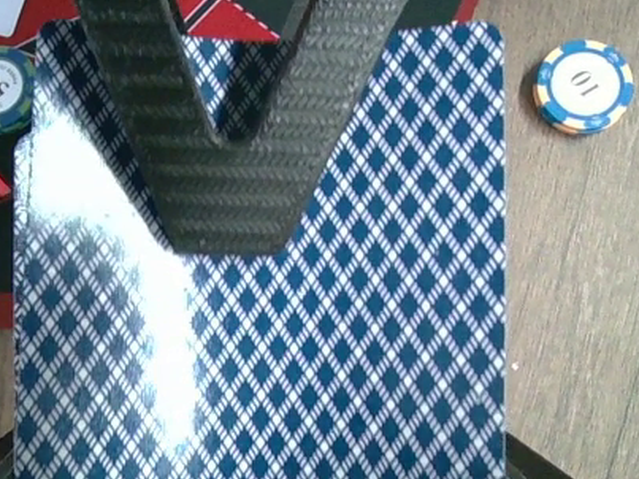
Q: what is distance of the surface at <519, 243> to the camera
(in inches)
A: About 11.1 in.
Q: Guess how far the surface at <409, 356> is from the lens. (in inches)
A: It's roughly 3.0 in from the lens.
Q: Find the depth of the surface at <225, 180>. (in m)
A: I'd estimate 0.074 m.
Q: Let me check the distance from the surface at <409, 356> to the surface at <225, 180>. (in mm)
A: They're about 30 mm apart.
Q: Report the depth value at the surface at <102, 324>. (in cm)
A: Roughly 7.3 cm.
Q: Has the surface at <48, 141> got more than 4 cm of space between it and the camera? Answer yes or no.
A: yes
